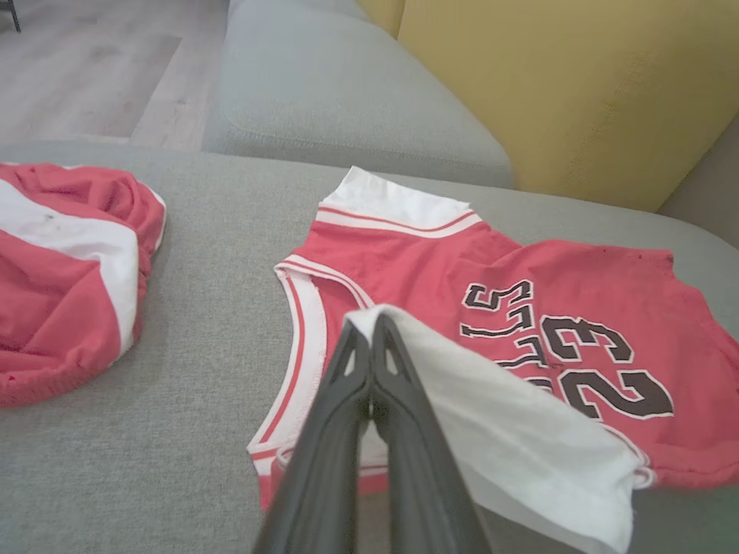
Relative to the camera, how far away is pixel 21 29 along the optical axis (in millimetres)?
1590

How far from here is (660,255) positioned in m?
0.41

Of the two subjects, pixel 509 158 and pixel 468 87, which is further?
pixel 468 87

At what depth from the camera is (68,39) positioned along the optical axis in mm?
1621

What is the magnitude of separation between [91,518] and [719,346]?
469 mm

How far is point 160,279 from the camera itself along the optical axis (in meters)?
0.26

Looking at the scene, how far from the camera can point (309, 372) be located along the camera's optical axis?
0.757ft

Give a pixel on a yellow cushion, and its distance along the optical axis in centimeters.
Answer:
[567, 93], 67.9 centimeters

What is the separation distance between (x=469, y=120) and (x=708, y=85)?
39.8cm

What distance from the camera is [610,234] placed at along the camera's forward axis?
18.75 inches

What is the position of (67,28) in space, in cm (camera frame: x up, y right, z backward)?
(116.2, -140.8, -171.5)

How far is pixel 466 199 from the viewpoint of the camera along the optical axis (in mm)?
461

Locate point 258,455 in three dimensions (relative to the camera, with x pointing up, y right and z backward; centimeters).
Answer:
(-9.5, -5.9, -19.5)

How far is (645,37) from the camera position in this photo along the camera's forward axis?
570 mm

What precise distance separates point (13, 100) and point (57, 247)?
4.650ft

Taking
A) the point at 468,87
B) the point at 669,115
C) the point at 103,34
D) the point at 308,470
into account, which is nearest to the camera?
the point at 308,470

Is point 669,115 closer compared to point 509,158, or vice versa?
point 669,115

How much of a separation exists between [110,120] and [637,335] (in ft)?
4.81
